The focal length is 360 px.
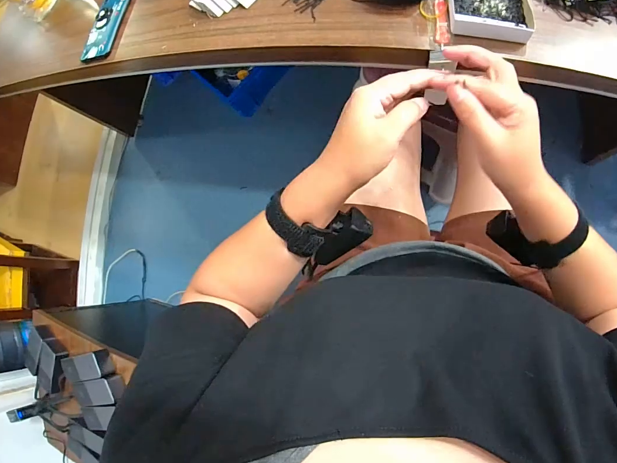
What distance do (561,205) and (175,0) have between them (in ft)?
1.84

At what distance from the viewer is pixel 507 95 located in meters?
0.24

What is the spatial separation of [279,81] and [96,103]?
724mm

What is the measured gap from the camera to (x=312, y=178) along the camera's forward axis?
0.30 m

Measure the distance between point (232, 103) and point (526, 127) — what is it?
1.07 metres

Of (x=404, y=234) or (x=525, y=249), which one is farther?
(x=404, y=234)

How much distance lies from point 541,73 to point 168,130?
1224mm

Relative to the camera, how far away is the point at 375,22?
36.5 cm

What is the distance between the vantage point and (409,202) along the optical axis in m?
0.52

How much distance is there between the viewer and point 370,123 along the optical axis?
0.887 ft

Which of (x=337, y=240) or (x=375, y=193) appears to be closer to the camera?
(x=337, y=240)

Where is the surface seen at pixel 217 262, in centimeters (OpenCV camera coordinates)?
(-9.2, 3.2, 35.7)

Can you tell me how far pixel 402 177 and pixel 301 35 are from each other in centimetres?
24.3

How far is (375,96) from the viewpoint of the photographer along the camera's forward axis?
0.28 meters

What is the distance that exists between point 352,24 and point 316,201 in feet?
0.74

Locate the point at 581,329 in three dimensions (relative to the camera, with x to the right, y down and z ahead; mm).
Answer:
(193, 79, 201)

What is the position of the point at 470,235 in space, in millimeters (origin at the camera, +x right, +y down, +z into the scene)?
(226, 10, 474)

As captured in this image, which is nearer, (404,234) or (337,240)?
(337,240)

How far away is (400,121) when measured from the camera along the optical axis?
0.873 ft

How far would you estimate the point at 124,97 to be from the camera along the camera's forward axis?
1.17m

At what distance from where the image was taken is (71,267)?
1.27 m
